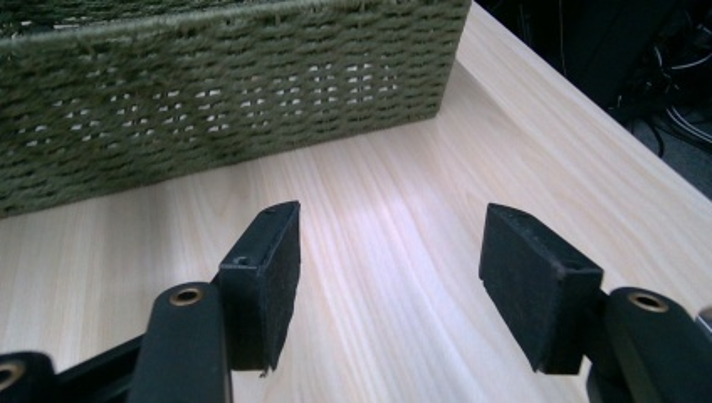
Estimate how far the surface at (455, 71) lies from the surface at (457, 195) in the physical scene. (in inches) Tell me briefly. Estimated: 6.6 in.
Estimate how far the surface at (269, 215) lies from the surface at (670, 130) in the physical scene. (in inches) Tell me briefly. Estimated: 73.9 in.
Estimate how far the surface at (637, 94) lies from the surface at (513, 155) in the physical scene. (in inches) Tell me briefly. Estimated: 54.7 in.
